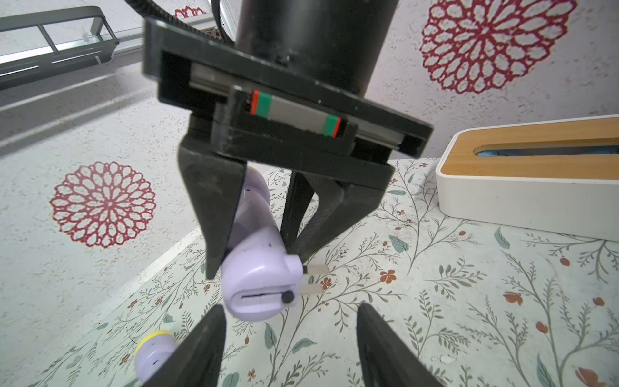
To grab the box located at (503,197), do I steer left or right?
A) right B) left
A) right
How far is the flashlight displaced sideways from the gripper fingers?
16 mm left.
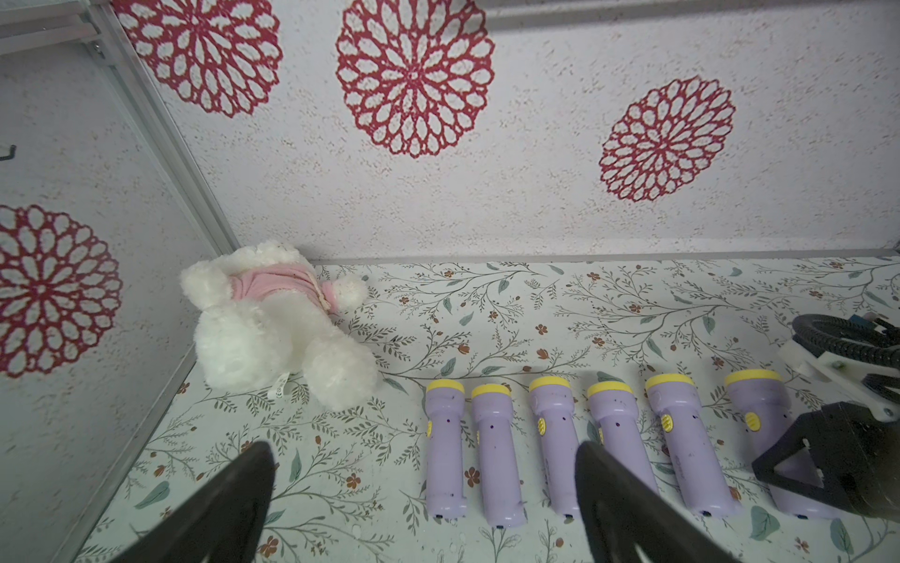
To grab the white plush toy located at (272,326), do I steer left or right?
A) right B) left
B) left
